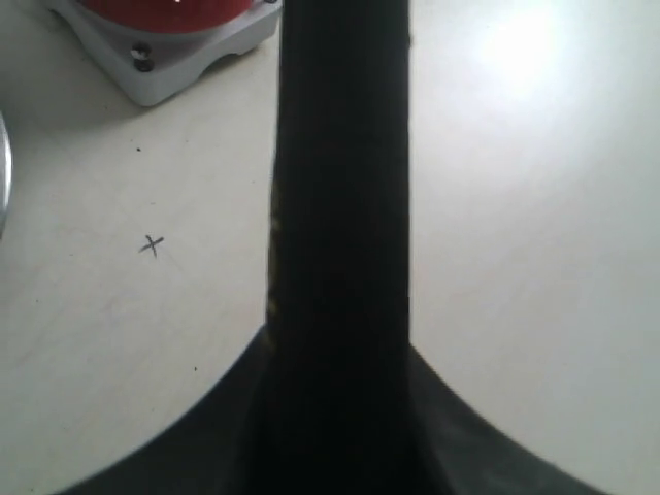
[INFO] deeper object, point (499, 56) vs point (266, 55): point (499, 56)
[INFO] depth to point (632, 385) (metres): 0.260
[INFO] point (215, 172) depth value (metres): 0.227
[INFO] lens-to-point (225, 146) distance (metres): 0.233
[INFO] point (632, 385) ↔ point (120, 59) distance (metres): 0.285
